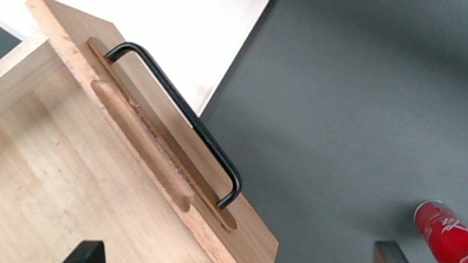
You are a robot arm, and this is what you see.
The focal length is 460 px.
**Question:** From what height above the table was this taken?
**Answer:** 64.3 centimetres

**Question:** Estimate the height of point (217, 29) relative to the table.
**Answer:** 0.0 centimetres

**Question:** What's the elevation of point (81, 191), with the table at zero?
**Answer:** 20.7 centimetres

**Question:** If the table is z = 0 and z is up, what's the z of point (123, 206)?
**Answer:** 20.7 centimetres

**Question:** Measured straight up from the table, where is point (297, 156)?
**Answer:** 0.0 centimetres

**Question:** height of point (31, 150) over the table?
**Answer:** 20.9 centimetres

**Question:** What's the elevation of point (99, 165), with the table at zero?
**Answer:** 20.7 centimetres

